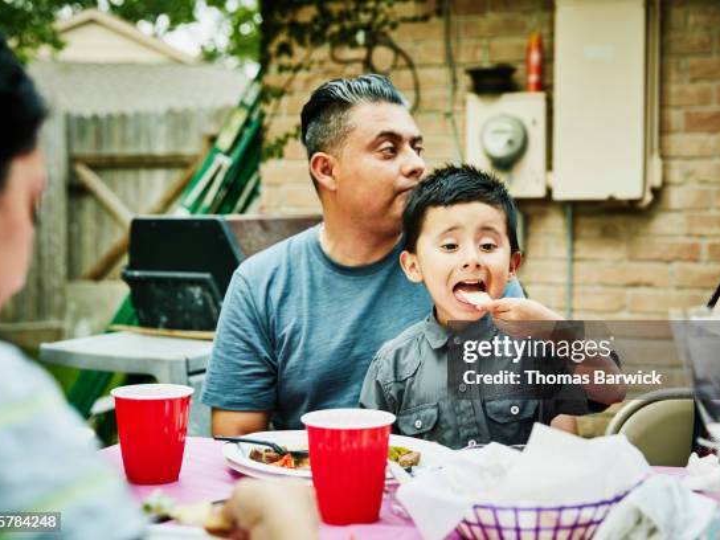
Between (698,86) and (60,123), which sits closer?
(698,86)

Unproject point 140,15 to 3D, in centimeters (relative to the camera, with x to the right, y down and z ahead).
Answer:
(-441, -513, 1798)

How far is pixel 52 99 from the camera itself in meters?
0.82

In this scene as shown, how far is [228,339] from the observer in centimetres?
192

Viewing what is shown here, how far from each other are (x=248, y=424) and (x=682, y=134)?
7.02 ft

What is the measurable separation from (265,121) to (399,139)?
1884 millimetres

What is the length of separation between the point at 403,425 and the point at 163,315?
1706 mm

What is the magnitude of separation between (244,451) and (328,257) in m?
0.76

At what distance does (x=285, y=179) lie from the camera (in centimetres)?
378

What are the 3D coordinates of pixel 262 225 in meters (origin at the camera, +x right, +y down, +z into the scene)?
(-0.33, -0.15, 3.01)

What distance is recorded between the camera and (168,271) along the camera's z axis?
10.0 feet

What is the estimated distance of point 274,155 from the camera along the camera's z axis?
149 inches

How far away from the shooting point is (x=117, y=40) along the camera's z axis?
2031 centimetres

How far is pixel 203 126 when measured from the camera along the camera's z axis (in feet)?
25.5

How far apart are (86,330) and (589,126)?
17.7ft

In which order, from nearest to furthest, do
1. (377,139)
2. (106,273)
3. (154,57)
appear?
(377,139) → (106,273) → (154,57)

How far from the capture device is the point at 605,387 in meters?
1.39

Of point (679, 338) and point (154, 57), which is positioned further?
point (154, 57)

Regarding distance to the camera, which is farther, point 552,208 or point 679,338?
point 552,208

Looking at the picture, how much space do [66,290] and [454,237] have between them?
21.2ft

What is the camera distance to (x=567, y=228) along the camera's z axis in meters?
3.41

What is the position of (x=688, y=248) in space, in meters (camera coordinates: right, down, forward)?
(1.22, -0.08, 3.28)

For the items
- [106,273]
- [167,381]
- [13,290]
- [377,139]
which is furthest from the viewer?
[106,273]
